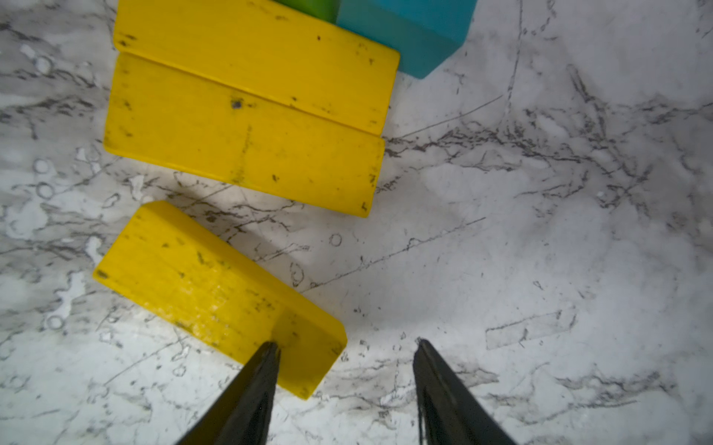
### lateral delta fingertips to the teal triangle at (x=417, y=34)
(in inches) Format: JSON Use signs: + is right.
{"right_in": 0.9}

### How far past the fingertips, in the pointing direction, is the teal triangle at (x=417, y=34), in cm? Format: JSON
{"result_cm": 3.6}

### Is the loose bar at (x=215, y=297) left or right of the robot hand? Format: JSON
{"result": "left"}

